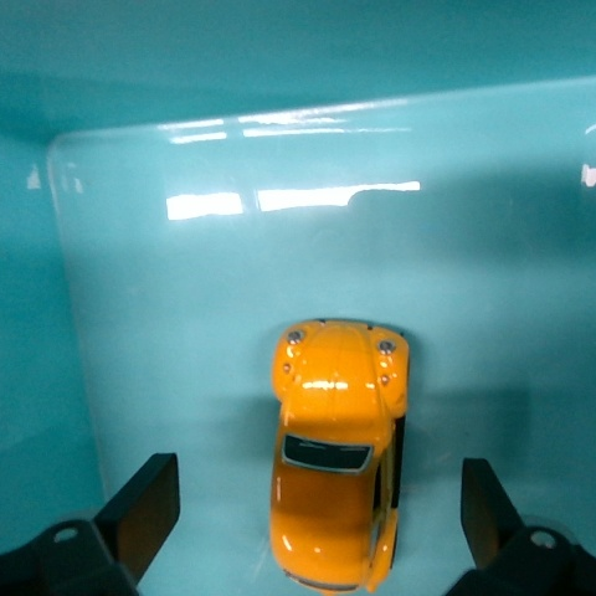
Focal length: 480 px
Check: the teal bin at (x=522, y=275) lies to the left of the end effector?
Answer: No
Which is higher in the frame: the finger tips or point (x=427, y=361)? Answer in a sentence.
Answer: In the frame, point (x=427, y=361) appears higher than the finger tips.
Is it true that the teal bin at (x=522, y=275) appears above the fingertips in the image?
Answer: Yes.
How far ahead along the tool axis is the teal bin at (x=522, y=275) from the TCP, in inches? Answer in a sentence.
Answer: The along-axis distance from the fingertips to the teal bin at (x=522, y=275) works out to 0.4 in.
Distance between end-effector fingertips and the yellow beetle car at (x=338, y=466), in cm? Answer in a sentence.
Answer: The distance separating the yellow beetle car at (x=338, y=466) from the fingertips is 1.5 cm.
